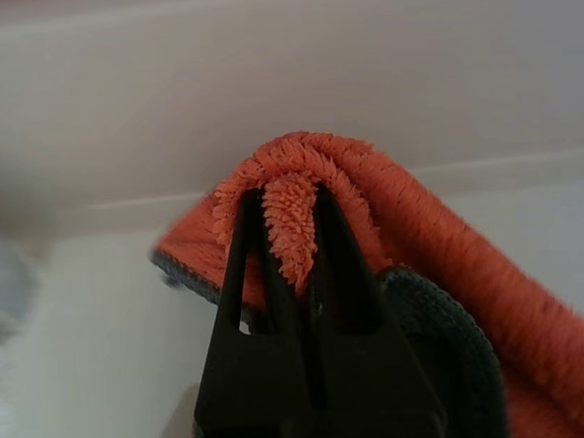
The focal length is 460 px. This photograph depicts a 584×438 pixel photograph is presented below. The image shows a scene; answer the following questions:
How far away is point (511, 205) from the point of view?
8.57 inches

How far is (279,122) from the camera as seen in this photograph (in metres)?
0.220

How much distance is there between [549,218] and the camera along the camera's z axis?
0.690ft

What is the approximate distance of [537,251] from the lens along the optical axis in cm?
20.0

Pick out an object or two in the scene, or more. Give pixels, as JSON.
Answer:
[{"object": "small fuzzy orange-red towel", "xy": [429, 237]}]

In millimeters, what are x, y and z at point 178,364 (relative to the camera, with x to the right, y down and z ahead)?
(-45, 57, 175)

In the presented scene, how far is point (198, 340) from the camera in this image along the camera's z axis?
18.3 cm

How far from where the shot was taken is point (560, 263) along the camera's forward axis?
0.196 metres

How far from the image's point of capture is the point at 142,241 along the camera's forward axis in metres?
0.217

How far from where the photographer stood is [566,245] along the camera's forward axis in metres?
0.201
